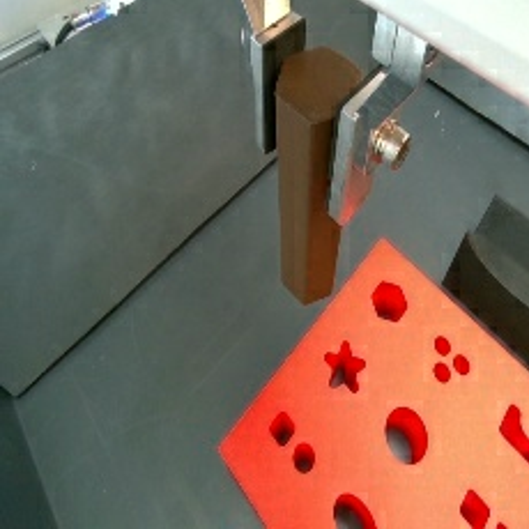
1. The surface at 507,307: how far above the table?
4.0 cm.
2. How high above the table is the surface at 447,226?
0.0 cm.
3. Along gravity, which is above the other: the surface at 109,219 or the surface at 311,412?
The surface at 109,219.
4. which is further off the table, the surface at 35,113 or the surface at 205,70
The surface at 35,113.
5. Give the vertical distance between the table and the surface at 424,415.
5.0 cm.
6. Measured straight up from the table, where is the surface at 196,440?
0.0 cm.
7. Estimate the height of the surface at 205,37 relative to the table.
14.0 cm.
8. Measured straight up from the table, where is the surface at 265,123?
27.0 cm.
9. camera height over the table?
37.0 cm.
